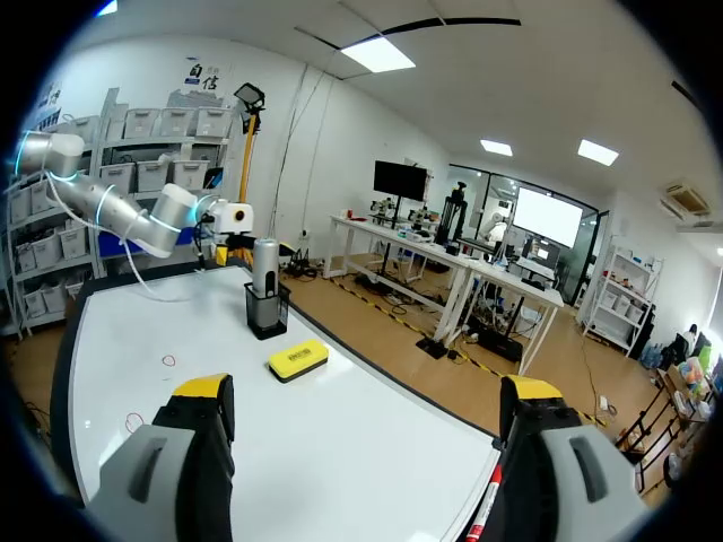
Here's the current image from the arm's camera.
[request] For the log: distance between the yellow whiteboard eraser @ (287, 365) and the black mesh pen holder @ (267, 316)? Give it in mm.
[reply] 117 millimeters
